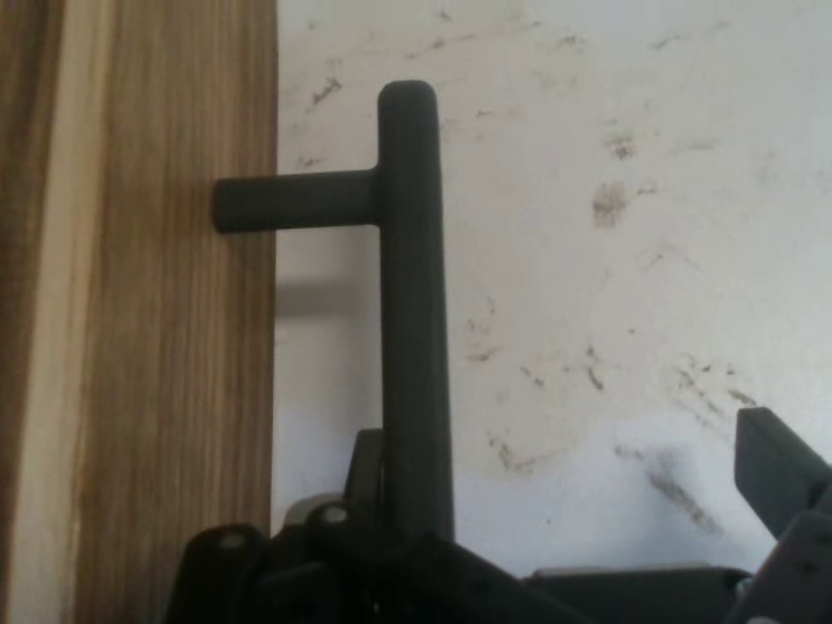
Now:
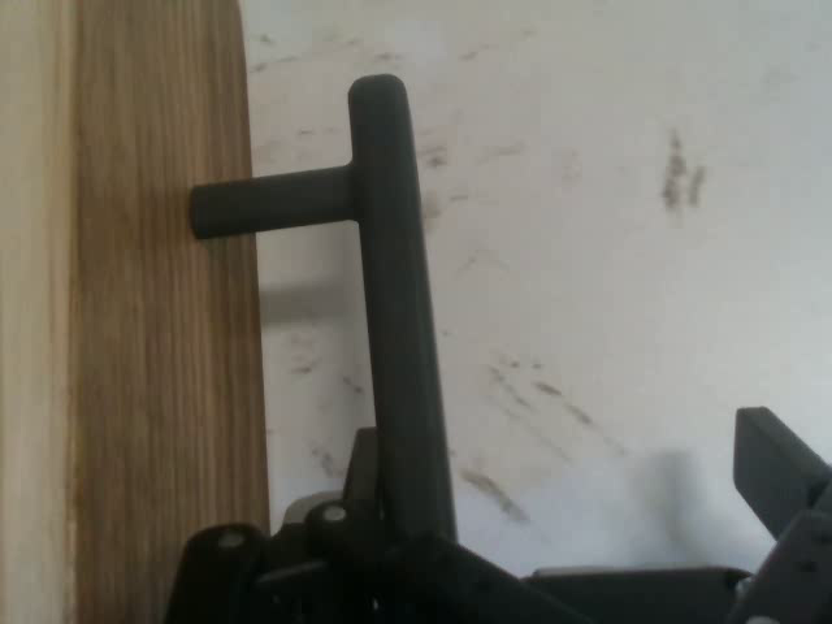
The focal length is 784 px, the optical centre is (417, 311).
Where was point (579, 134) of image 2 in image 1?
[778, 134]
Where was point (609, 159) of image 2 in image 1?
[810, 162]
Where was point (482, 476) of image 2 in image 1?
[668, 481]
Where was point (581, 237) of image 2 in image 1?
[779, 241]
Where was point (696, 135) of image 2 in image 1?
out of view
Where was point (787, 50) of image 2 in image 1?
out of view
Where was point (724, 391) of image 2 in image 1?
out of view
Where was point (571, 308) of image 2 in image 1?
[767, 314]
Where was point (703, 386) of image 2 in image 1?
out of view
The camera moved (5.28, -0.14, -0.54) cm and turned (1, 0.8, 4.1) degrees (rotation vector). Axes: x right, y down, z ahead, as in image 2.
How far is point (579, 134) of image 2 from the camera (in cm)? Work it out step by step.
Match in image 1: (778, 134)
Lens distortion: small
Without the rotation = (778, 134) rotated by (-1, -0.8, -4.1) degrees = (750, 125)
Parallax in x = 750 - 579 = 171 px
Pixels from centre = 750 - 417 = 333 px
Depth = (focal length × move right - pixels from centre × move ahead) / parallax = (784 × 5.28 - 333 × (-0.54)) / 171 = (4139.52 - (-179.82)) / 171 = 4319.34 / 171 = 25.3 cm
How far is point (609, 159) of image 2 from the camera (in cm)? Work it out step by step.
Match in image 1: (810, 162)
Lens distortion: small
Without the rotation = (810, 162) rotated by (-1, -0.8, -4.1) degrees = (784, 150)
Parallax in x = 784 - 609 = 175 px
Pixels from centre = 784 - 417 = 367 px
Depth = (focal length × move right - pixels from centre × move ahead) / parallax = (784 × 5.28 - 367 × (-0.54)) / 175 = (4139.52 - (-198.18)) / 175 = 4337.7 / 175 = 24.8 cm
